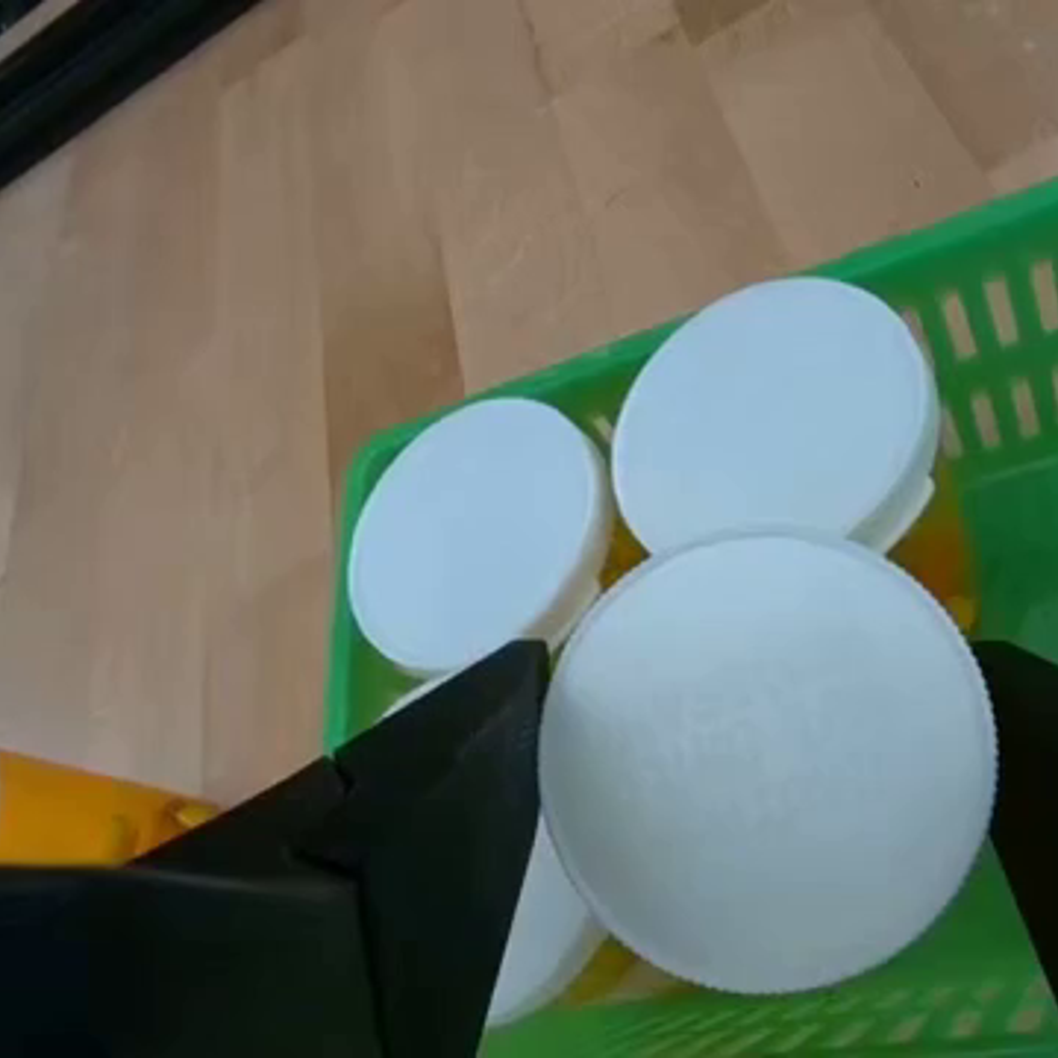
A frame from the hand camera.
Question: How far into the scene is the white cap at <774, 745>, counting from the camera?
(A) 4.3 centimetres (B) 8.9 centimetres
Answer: (B)

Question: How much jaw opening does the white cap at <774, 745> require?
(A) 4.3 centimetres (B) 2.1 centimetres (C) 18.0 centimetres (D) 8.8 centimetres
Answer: (A)

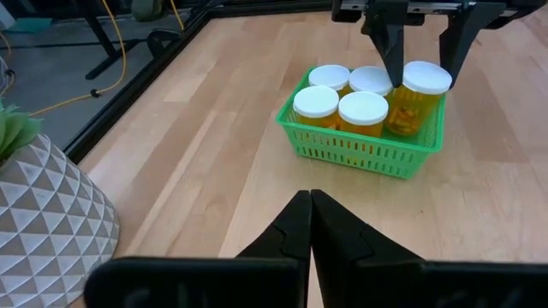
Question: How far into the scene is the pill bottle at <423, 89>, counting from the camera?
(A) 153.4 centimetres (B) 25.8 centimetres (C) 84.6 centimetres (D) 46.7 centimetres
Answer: (B)

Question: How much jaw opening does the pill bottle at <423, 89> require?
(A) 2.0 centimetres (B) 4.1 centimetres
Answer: (B)

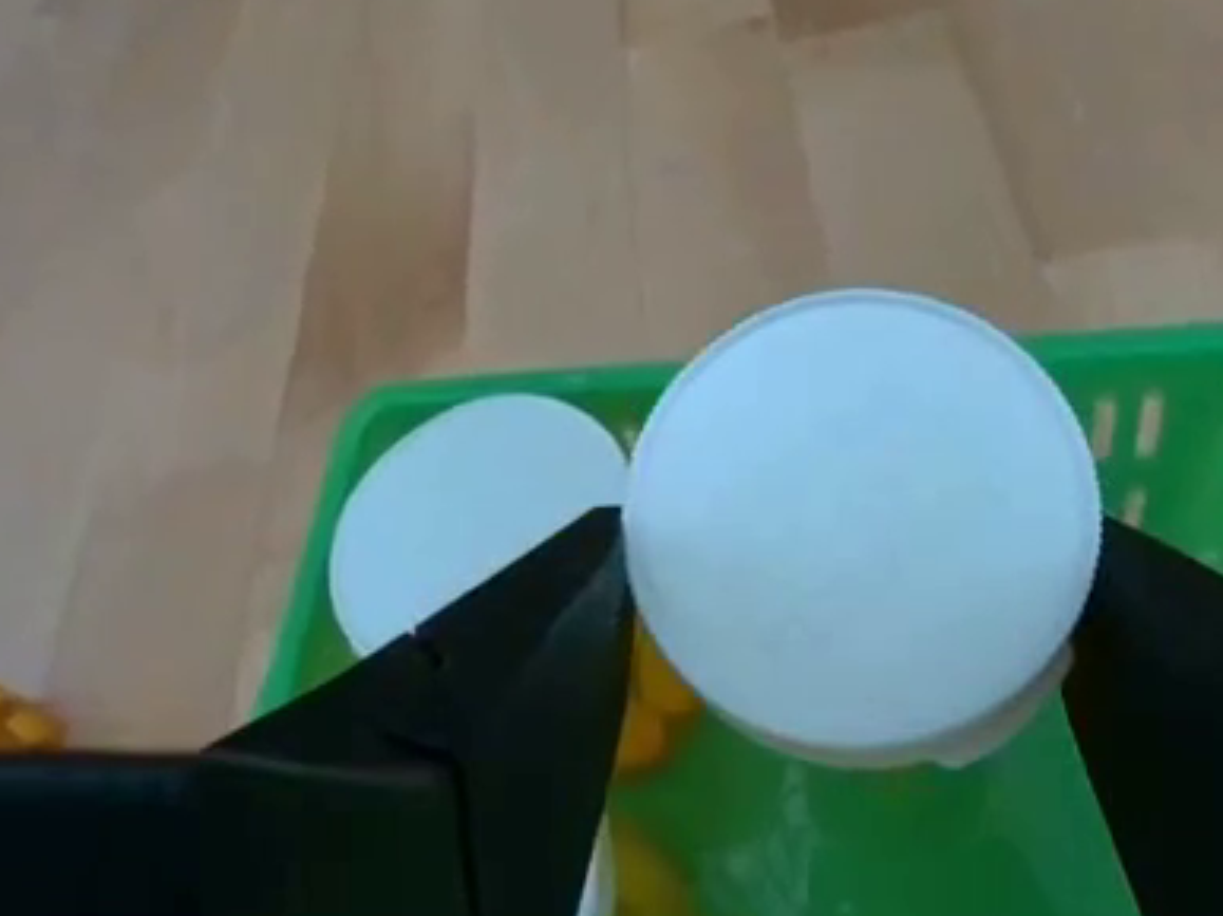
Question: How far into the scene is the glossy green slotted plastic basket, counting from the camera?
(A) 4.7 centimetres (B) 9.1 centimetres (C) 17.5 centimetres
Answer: (C)

